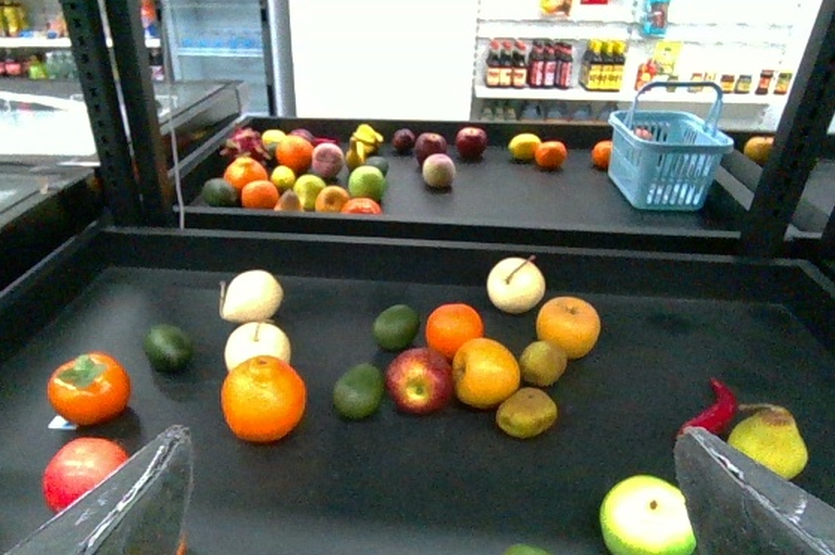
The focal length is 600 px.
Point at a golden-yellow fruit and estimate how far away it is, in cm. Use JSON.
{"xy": [486, 372], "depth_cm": 71.4}
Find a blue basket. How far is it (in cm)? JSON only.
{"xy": [666, 157], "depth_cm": 122.9}
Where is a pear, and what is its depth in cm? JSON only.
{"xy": [768, 442], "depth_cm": 61.4}
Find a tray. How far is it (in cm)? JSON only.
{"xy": [351, 533], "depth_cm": 58.3}
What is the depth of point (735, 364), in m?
0.813
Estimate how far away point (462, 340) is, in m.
0.788
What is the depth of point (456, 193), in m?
1.363
